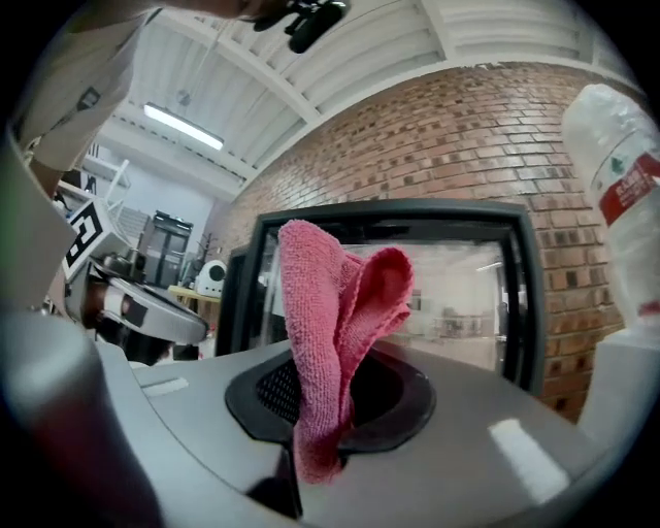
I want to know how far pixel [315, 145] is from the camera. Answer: Roughly 114.2 cm.
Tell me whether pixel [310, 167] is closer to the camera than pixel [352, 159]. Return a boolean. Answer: false
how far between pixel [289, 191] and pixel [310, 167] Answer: My estimate is 25.1 cm.
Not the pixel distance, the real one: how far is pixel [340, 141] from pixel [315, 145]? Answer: 32.9 cm or so.
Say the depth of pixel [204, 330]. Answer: Roughly 12.3 cm.
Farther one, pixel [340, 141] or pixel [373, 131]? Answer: My answer is pixel [340, 141].
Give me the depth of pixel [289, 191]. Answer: Looks like 115.6 cm.
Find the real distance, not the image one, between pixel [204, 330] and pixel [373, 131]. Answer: 110.1 cm or so.
